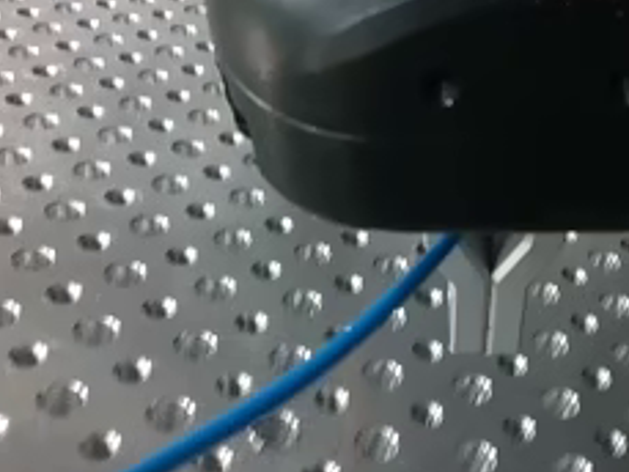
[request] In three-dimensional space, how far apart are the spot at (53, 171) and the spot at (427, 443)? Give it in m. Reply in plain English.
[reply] distance from the spot at (53, 171) to the spot at (427, 443) is roughly 0.123 metres
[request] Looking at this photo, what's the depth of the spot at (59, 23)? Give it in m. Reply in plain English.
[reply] Measured from the camera, the spot at (59, 23) is 0.302 metres away.
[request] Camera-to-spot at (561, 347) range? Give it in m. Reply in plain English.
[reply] The spot at (561, 347) lies at roughly 0.192 metres from the camera.
